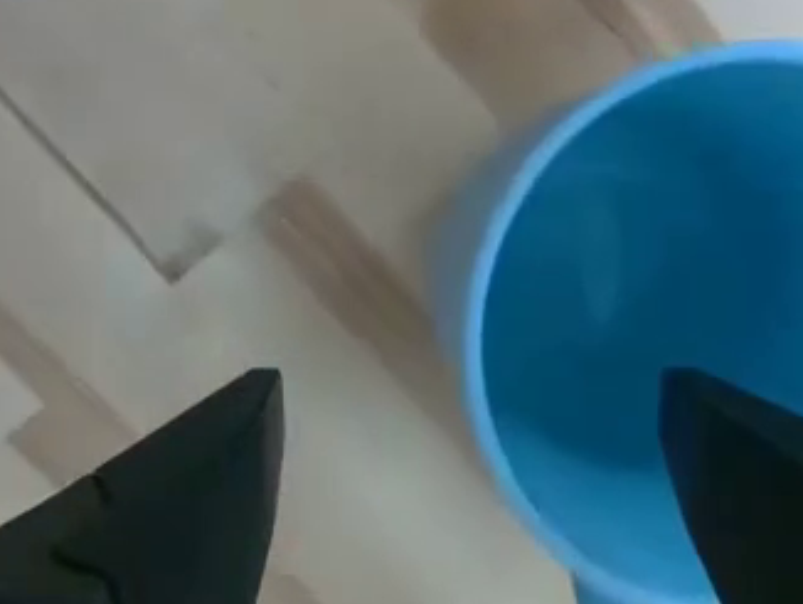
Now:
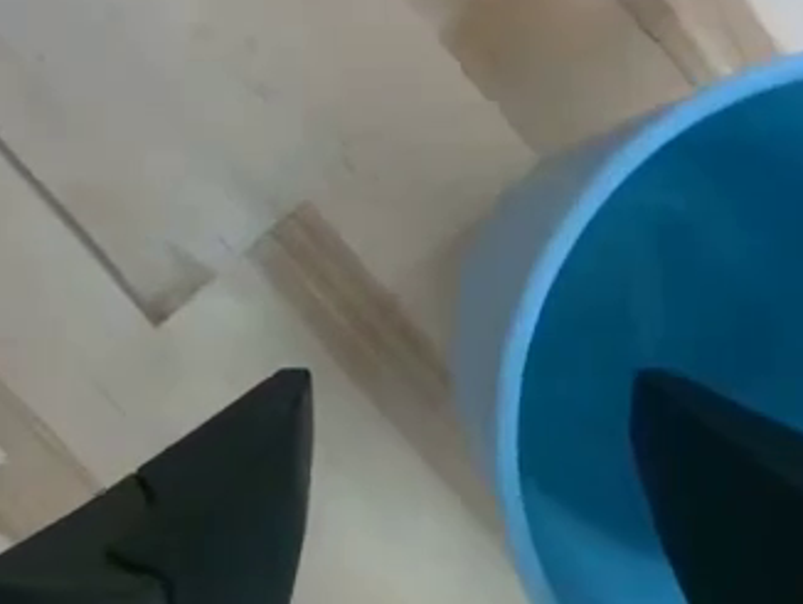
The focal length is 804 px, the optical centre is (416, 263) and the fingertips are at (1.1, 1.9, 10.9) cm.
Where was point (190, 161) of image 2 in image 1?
[199, 138]
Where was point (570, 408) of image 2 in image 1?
[533, 347]
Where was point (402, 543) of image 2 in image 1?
[390, 468]
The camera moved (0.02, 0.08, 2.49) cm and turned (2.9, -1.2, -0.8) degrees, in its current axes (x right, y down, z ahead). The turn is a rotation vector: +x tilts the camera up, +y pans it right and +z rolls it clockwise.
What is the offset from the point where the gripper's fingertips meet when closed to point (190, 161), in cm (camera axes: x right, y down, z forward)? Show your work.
Same point in image 1: (199, 138)
Lens distortion: small
Corrected for the turn = (199, 138) rotated by (-2.9, 1.2, 0.8) degrees = (220, 177)
Disparity in x = 220 - 190 = 30 px
Pixels from centre = 220 - 416 = -196 px
Depth = (focal length × move right - pixels from centre × move ahead) / disparity = (804 × 0.02 - (-196) × 2.49) / 30 = (16.08 - (-488.04)) / 30 = 504.12 / 30 = 16.8 cm
Right of the camera = (x - centre x) × depth / focal length = (190 - 416) × 16.8 / 804 = -4.7 cm
Down from the camera = (y - centre y) × depth / focal length = (161 - 263) × 16.8 / 804 = -2.1 cm
Offset = (right, down, depth) - fingertips = (-4.7, -2.1, 16.8) - (1.1, 1.9, 10.9) = (-5.8, -4.0, 5.9) cm
If I closed now, would that point be between the fingertips? no
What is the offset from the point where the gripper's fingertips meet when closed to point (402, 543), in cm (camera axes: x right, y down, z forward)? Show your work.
Same point in image 1: (390, 468)
Lens distortion: small
Corrected for the turn = (390, 468) rotated by (-2.9, 1.2, 0.8) degrees = (403, 512)
Disparity in y = 512 - 543 = -31 px
Pixels from centre = 512 - 263 = 249 px
Depth = (focal length × move down - pixels from centre × move ahead) / disparity = (804 × 0.08 - 249 × 2.49) / (-31) = (64.32 - 620.01) / (-31) = -555.69 / (-31) = 17.9 cm
Right of the camera = (x - centre x) × depth / focal length = (402 - 416) × 17.9 / 804 = -0.3 cm
Down from the camera = (y - centre y) × depth / focal length = (543 - 263) × 17.9 / 804 = 6.2 cm
Offset = (right, down, depth) - fingertips = (-0.3, 6.2, 17.9) - (1.1, 1.9, 10.9) = (-1.4, 4.3, 7.0) cm
If I closed now, would that point be between the fingertips? no
